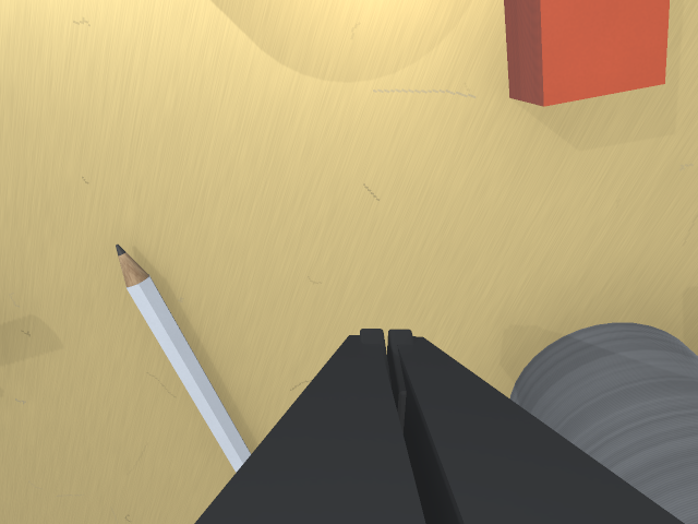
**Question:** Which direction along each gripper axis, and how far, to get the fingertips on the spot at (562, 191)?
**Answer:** Right: 7.1 cm; up: 2.6 cm; forward: 7.6 cm.

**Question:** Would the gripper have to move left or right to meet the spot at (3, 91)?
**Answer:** Left.

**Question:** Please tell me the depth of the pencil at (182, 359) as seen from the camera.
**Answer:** ~20.0 cm.

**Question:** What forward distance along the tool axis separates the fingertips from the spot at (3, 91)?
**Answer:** ~8.3 cm.

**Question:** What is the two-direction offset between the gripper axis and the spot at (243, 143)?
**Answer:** Left: 4.6 cm; up: 4.3 cm.

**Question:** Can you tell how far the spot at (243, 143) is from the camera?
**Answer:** ~17.4 cm.

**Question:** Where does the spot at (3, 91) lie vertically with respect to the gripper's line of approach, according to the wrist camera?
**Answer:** Up: 6.1 cm.

